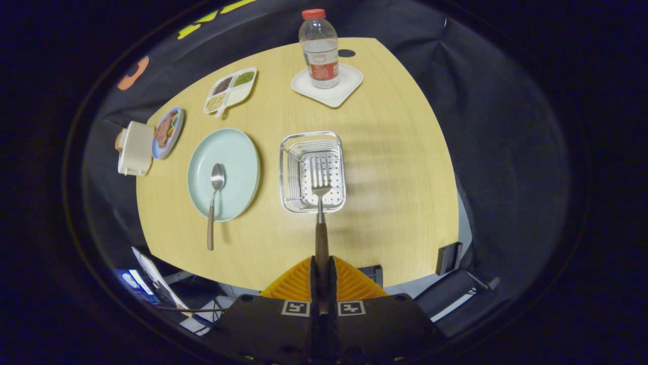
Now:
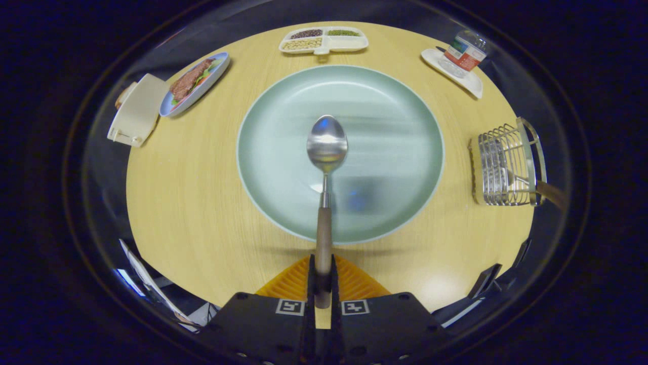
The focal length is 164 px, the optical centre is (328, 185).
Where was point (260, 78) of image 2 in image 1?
[198, 138]
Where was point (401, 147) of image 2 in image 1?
[245, 176]
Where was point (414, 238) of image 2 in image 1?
[256, 225]
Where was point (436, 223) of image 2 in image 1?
[268, 218]
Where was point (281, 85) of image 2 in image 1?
[199, 151]
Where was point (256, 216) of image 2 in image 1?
[200, 212]
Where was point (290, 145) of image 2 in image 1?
[207, 181]
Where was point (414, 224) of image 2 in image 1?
[254, 217]
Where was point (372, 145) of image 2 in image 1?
[233, 177]
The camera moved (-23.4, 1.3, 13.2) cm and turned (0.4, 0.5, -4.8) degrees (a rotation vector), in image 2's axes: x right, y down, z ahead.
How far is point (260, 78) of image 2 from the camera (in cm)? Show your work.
In image 1: (198, 138)
Lens distortion: too large to triangulate
Depth ≈ 17.6 cm
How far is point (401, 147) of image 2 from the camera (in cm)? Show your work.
In image 1: (245, 176)
Lens distortion: too large to triangulate
Depth ≈ 15.1 cm
